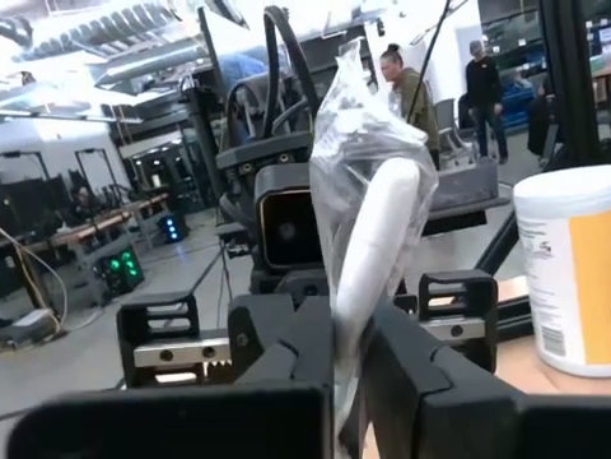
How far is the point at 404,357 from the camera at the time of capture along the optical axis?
0.07m

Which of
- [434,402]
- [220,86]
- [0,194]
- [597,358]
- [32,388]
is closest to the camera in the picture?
[434,402]

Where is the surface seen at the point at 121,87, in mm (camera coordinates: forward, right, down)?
(5438, -2420, -1867)

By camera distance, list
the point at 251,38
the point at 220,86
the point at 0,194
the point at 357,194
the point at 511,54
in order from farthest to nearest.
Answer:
the point at 511,54 > the point at 0,194 > the point at 251,38 > the point at 220,86 > the point at 357,194

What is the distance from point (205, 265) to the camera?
14.883 ft

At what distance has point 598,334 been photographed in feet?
1.37

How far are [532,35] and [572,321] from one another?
597.6 centimetres

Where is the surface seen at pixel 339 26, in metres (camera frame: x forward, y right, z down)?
(5.203, 0.426, -2.562)

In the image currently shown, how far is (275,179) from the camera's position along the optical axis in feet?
0.70

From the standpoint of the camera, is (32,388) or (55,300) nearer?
(32,388)

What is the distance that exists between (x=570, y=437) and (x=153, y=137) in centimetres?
600.5

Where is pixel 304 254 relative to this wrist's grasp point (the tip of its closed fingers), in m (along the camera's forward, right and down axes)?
(0.114, -0.012, -0.007)

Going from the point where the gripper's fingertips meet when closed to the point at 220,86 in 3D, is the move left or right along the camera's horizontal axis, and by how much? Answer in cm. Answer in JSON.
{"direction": "left", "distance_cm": 21.7}

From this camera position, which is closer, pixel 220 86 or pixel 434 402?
pixel 434 402

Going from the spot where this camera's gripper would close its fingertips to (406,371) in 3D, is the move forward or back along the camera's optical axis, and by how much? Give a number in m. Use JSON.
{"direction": "back", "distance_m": 0.044}

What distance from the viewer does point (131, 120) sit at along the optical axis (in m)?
5.50

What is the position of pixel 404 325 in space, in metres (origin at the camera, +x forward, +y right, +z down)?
(0.083, 0.020, 0.020)

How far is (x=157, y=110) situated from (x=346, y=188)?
5991mm

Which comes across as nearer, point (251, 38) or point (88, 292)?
point (251, 38)

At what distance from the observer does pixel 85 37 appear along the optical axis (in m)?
4.51

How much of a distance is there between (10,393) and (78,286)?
160.8 centimetres

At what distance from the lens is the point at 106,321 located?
12.414 ft

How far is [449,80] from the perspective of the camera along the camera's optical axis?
16.760ft

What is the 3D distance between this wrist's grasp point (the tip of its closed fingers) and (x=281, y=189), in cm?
11.0

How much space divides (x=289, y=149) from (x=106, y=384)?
2.85 metres

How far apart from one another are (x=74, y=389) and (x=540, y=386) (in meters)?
2.95

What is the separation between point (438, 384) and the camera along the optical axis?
6.1cm
